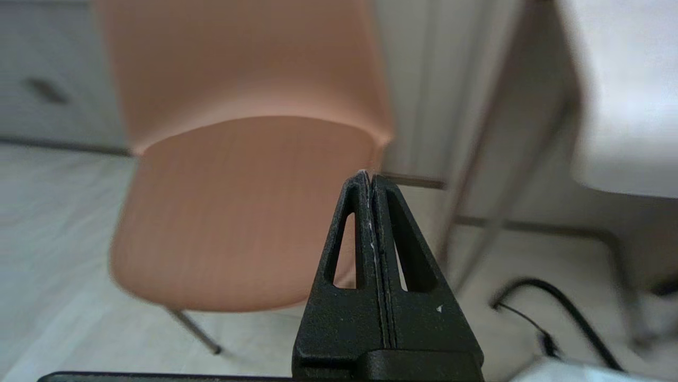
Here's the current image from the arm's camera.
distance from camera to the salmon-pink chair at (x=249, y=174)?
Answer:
Its depth is about 593 mm.
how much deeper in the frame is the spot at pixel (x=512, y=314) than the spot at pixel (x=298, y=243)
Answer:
It's 344 mm deeper.
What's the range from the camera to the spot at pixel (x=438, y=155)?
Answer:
The camera is 944 mm from the spot at pixel (x=438, y=155).
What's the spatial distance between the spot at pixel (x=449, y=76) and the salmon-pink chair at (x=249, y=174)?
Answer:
I get 452 mm.
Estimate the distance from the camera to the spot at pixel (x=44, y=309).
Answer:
Estimated at 1060 mm.
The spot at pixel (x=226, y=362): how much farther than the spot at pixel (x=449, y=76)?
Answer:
Estimated 205 mm.
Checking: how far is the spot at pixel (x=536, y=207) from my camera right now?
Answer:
Close to 903 mm.
